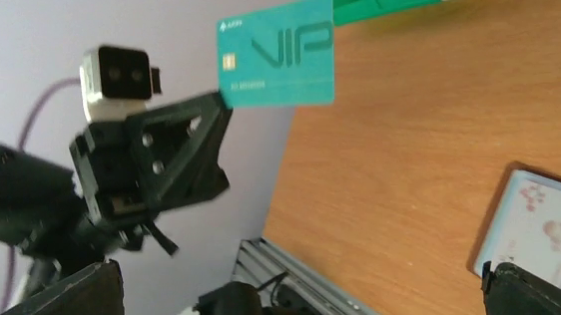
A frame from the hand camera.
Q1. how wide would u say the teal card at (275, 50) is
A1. Just about 5.3 centimeters.

